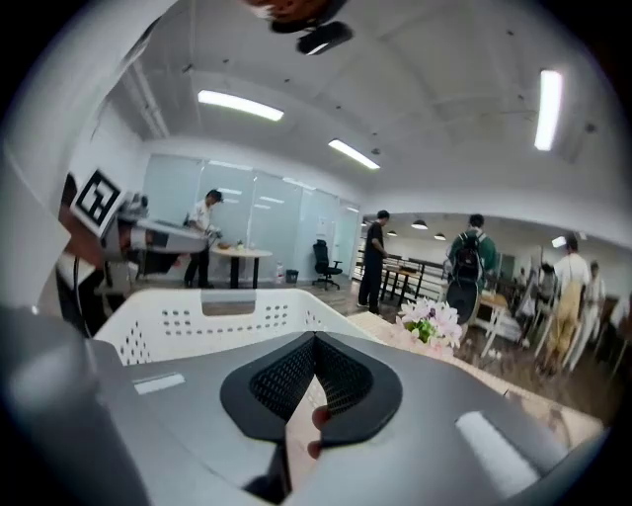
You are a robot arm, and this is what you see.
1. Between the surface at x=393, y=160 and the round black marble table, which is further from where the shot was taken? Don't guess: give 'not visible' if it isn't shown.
not visible
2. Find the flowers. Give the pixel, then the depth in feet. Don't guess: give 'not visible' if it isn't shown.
x=430, y=321, 1.0 ft
